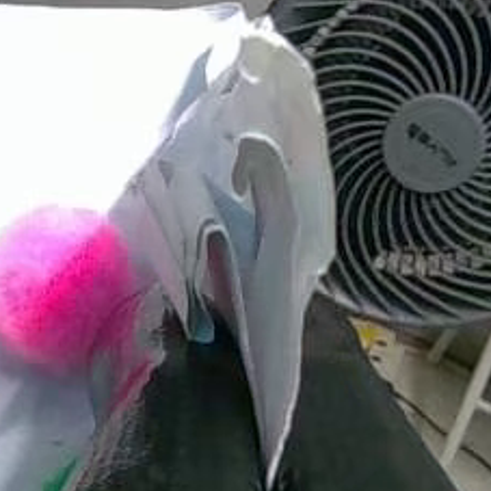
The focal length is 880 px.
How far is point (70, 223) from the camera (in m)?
0.115
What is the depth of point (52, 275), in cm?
11.2
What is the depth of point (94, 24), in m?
0.130
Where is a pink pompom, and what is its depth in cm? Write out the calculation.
Pixel: (50, 288)
Opposite edges: (12, 225), (97, 352)
Apparent size = √((97 - 12)² + (352 - 225)²) = 153 px
Actual size ≈ 2.0 cm
Depth = focal length · actual size / apparent size = 880 · 2.0 / 153 = 11.5 cm
